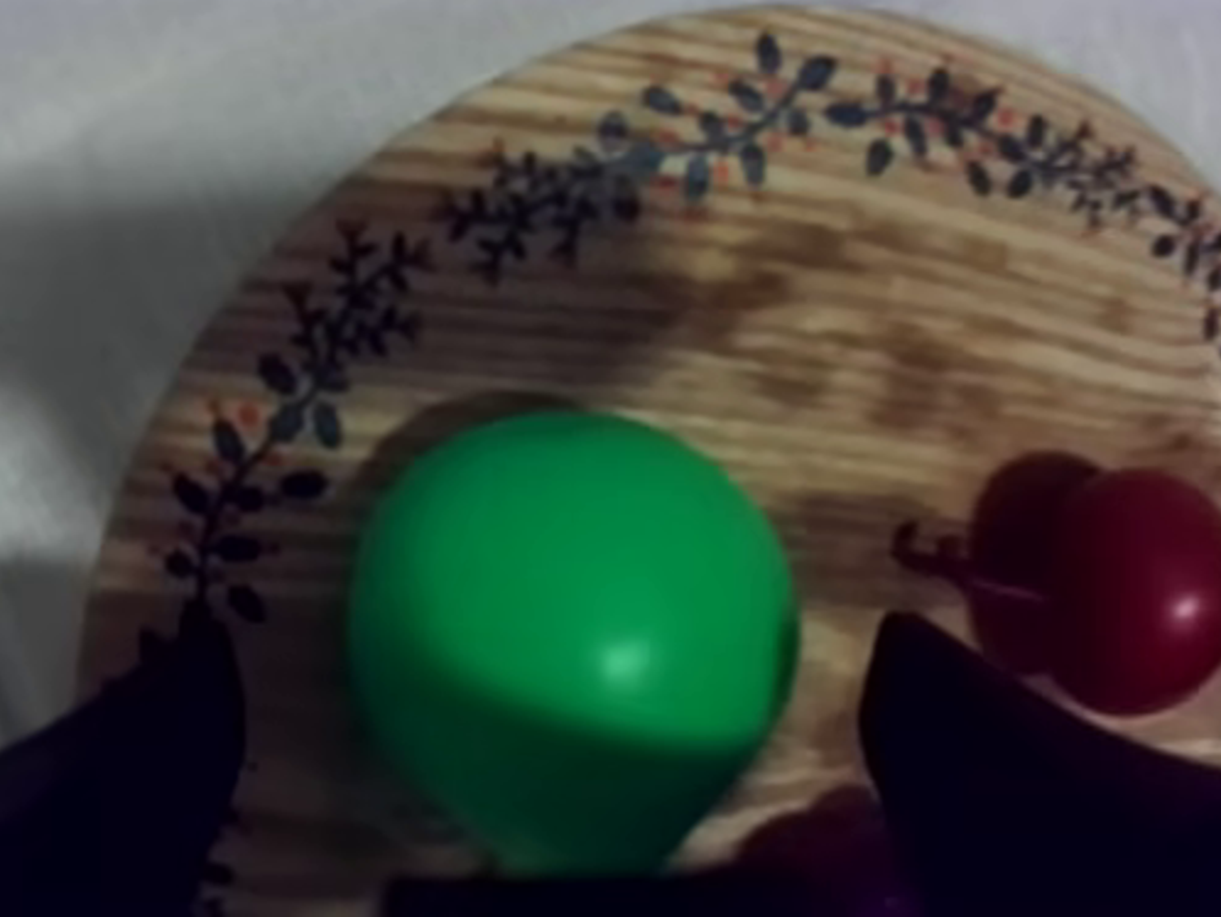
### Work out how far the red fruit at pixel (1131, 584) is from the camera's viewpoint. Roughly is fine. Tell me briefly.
Roughly 0.15 m from the viewpoint.

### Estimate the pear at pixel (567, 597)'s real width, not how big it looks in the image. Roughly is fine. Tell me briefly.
Around 0.06 m across.

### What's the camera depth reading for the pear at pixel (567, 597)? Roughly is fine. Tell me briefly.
Its depth is about 0.12 m.

